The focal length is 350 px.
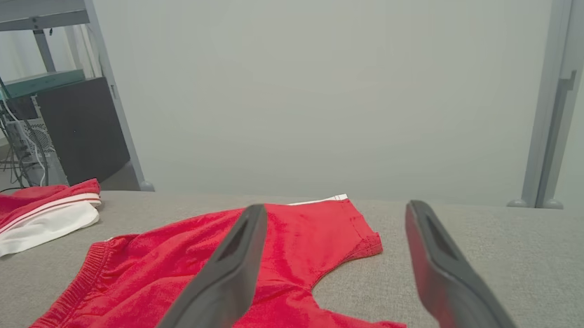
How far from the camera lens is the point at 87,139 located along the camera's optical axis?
1.722 meters

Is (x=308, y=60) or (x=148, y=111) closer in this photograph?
(x=308, y=60)

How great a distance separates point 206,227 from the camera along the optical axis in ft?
1.186

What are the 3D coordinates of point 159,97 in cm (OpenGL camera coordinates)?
(-31.8, 16.1, -89.0)

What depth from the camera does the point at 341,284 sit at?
1.002 feet

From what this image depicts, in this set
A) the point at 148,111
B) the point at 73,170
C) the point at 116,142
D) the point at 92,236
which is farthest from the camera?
the point at 116,142

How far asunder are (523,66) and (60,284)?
75.1cm

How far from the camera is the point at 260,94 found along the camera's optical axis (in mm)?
795

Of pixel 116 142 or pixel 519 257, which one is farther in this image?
pixel 116 142

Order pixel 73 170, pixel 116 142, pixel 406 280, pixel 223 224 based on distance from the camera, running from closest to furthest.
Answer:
pixel 406 280
pixel 223 224
pixel 73 170
pixel 116 142

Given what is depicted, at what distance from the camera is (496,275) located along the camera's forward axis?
0.292 metres

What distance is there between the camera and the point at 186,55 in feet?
2.701

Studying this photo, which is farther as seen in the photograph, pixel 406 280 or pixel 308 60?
pixel 308 60

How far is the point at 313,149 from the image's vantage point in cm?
79.9

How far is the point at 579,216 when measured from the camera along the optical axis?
0.383 metres

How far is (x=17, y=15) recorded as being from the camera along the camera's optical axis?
3.444 feet

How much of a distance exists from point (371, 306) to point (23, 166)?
1.736 metres

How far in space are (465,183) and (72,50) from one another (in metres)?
3.172

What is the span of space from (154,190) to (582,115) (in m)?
1.025

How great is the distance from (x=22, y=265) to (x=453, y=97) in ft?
2.314

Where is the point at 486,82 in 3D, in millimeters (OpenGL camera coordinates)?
(366, 155, -627)

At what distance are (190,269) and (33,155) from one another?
1.566 meters

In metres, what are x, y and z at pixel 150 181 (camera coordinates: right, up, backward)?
(-0.387, -0.049, -1.003)
